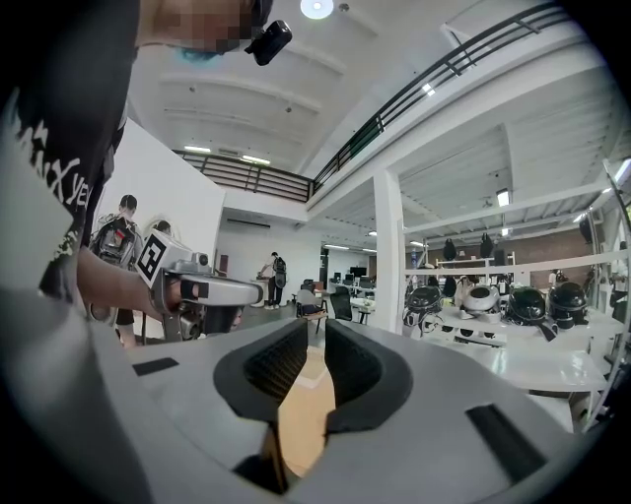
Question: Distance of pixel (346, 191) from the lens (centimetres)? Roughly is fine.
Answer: approximately 228cm

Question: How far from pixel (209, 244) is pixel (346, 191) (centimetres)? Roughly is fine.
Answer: approximately 208cm

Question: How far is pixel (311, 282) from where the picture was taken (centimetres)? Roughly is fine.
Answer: approximately 431cm

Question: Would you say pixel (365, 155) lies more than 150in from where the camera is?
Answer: no

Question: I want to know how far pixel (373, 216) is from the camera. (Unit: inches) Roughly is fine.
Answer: approximately 143in

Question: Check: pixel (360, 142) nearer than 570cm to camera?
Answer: yes

